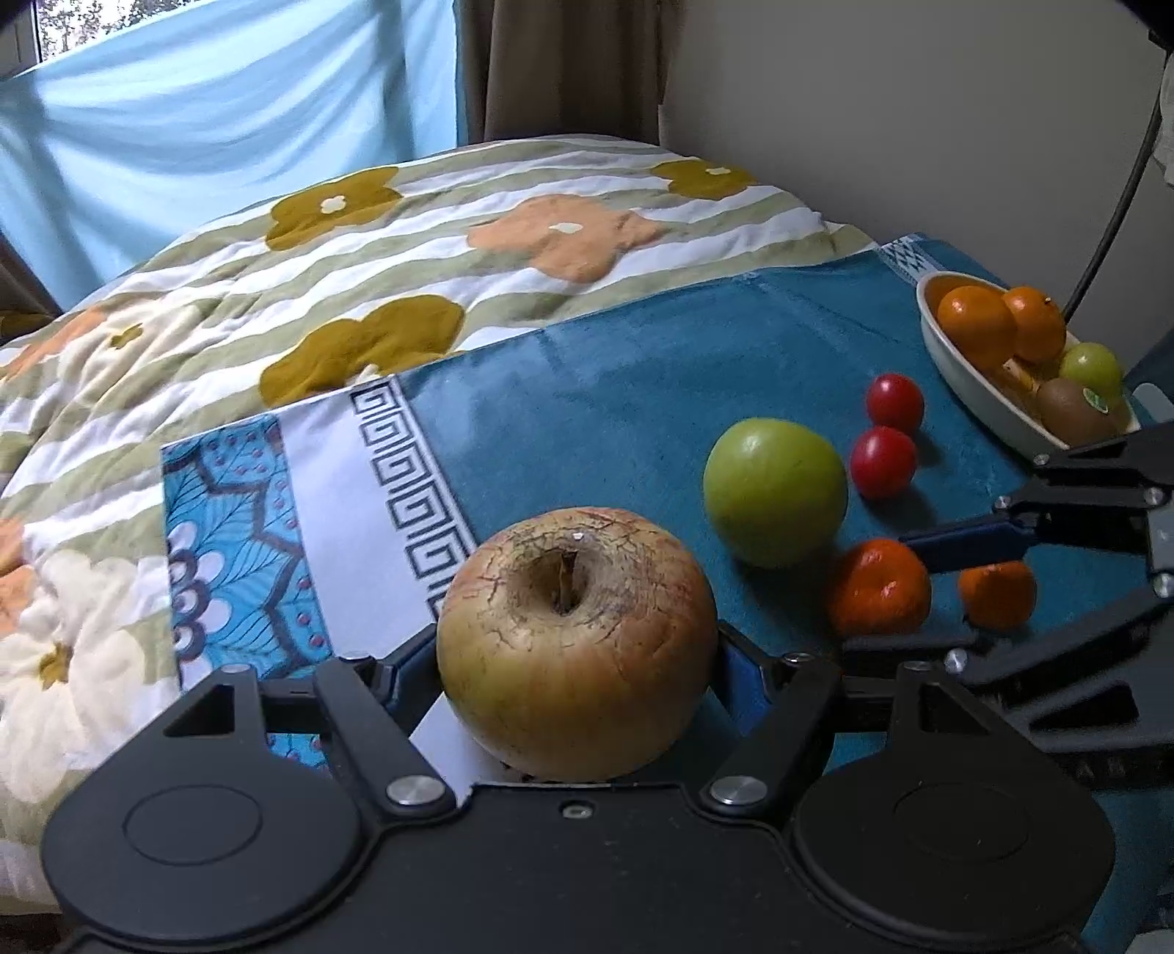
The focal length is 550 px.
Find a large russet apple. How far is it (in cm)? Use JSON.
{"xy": [577, 630], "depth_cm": 11.1}
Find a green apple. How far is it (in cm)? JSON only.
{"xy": [776, 481], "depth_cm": 16.7}
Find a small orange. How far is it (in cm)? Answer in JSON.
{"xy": [878, 594], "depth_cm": 16.0}
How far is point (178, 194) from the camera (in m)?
0.899
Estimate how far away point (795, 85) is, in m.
0.842
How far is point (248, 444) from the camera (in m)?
0.226
